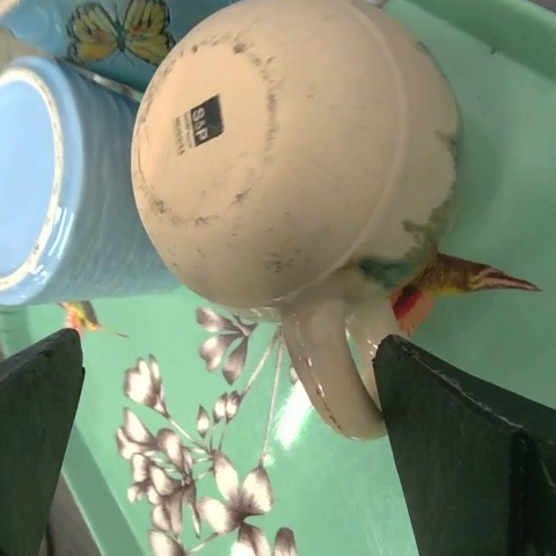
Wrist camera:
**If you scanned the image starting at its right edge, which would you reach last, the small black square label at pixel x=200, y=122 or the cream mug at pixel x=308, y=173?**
the small black square label

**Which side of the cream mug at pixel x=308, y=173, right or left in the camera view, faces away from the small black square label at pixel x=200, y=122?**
right

